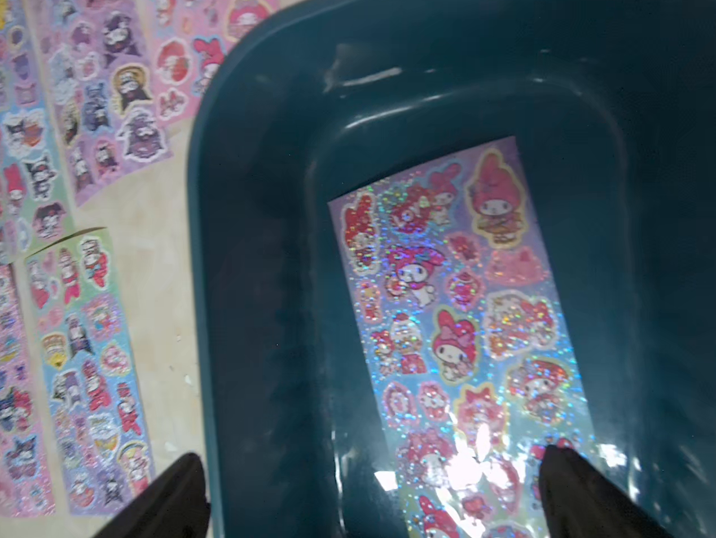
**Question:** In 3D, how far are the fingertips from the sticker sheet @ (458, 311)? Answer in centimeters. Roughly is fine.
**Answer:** About 8 cm straight-line.

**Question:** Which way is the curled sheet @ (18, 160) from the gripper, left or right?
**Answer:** Going by the photo, left.

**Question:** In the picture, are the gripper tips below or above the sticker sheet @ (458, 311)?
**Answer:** In the picture, the gripper tips are below the sticker sheet @ (458, 311).

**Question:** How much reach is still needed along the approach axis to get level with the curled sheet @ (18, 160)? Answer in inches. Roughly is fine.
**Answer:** Something like 8 in.

